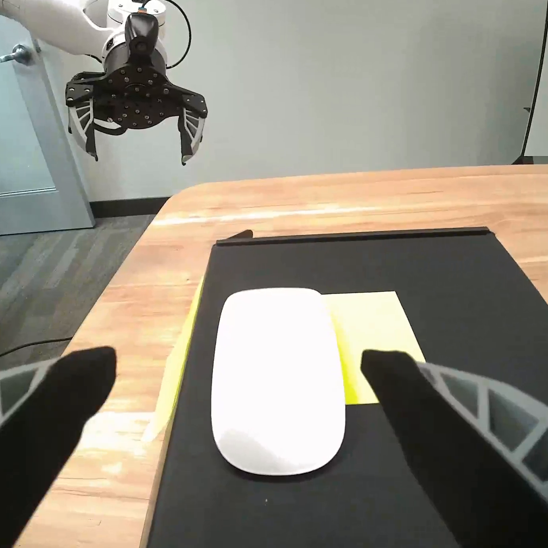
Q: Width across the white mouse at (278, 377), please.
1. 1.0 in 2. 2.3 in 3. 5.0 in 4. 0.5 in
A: 2
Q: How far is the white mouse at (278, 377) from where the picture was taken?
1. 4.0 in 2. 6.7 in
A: 2
